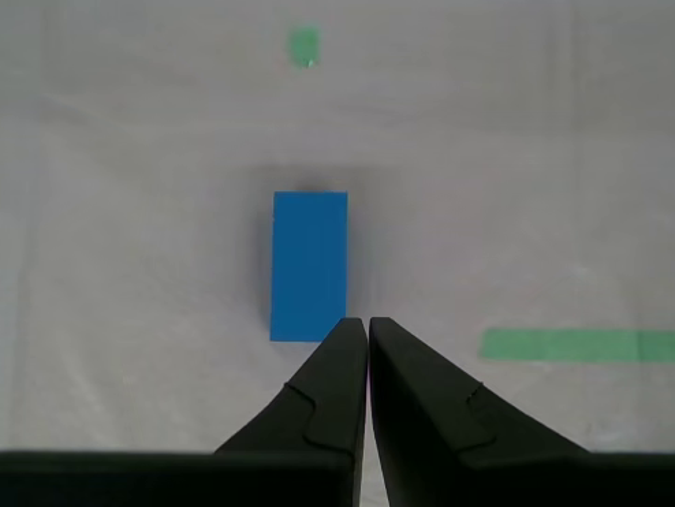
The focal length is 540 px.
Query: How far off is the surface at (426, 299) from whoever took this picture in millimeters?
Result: about 316 mm
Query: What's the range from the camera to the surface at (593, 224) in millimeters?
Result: about 325 mm
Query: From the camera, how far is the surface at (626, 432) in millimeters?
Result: about 310 mm
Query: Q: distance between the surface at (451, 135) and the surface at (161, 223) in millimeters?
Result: about 183 mm
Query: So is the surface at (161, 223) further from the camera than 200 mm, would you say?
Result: yes
